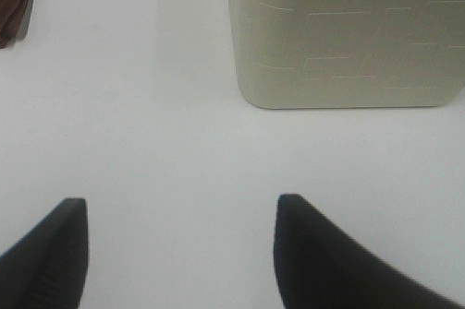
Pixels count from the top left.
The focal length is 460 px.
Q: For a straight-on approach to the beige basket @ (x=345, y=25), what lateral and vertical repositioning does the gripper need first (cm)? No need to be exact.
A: right by 14 cm and up by 0 cm
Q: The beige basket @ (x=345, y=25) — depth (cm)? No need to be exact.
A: 37 cm
